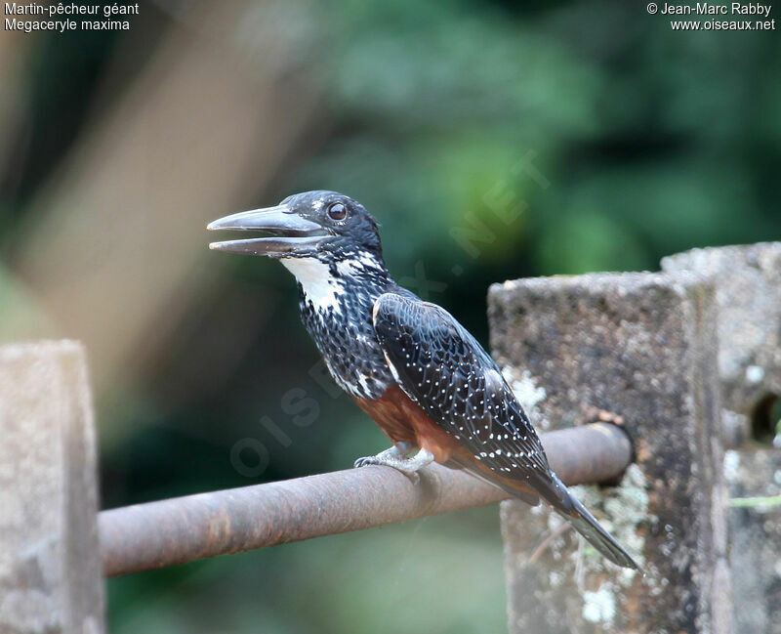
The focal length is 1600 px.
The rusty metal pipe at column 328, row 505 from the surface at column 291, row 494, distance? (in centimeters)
4
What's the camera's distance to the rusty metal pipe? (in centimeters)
122
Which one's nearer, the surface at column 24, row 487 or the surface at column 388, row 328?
surface at column 24, row 487
